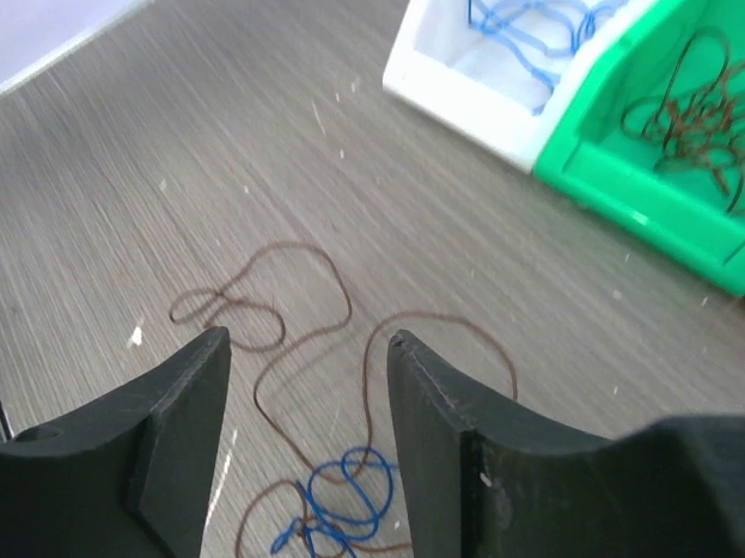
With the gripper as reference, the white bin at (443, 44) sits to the right.
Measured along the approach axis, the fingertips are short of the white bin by 27cm.
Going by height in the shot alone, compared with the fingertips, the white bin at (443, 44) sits higher.
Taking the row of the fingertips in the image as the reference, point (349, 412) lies below it.
